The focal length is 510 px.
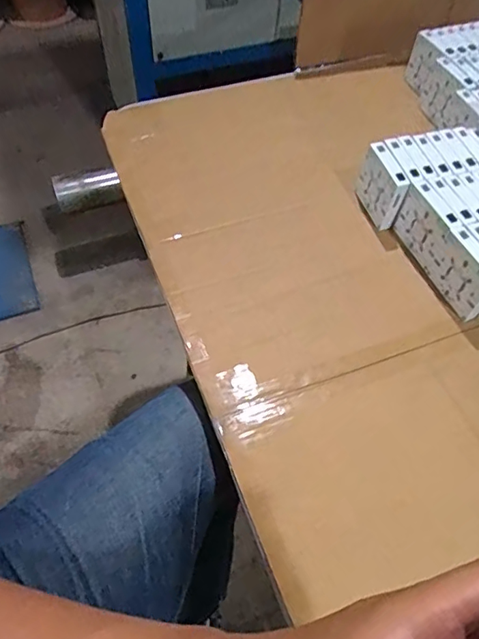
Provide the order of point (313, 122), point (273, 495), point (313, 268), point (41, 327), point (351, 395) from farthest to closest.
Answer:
point (41, 327)
point (313, 122)
point (313, 268)
point (351, 395)
point (273, 495)

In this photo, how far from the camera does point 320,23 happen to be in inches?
36.94

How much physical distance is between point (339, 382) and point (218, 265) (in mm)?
226

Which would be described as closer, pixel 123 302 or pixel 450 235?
pixel 450 235

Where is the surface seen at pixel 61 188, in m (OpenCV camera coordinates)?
(-0.509, -0.375, 1.450)

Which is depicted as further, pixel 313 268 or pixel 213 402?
pixel 313 268

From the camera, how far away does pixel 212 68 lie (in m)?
1.553

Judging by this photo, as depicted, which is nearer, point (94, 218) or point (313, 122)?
point (313, 122)

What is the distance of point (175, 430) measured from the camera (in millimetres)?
578

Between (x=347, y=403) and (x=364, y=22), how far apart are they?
770 mm

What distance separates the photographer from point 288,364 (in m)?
0.608

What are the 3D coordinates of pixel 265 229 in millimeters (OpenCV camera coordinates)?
(38, -132, 736)

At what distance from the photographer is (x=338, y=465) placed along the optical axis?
1.798ft

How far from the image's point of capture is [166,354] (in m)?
1.422

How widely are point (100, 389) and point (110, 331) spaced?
0.188m

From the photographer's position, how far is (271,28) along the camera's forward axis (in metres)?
1.526

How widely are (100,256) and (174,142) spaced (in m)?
0.858

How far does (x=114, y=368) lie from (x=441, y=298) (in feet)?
3.200

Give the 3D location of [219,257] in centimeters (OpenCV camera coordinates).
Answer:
(-2.8, -8.6, 69.5)

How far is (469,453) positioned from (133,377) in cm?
100.0

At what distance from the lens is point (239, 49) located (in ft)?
5.065

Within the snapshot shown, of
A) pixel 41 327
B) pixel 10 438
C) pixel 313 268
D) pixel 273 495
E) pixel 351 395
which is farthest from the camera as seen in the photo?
pixel 41 327

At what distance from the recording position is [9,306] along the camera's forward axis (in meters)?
1.497
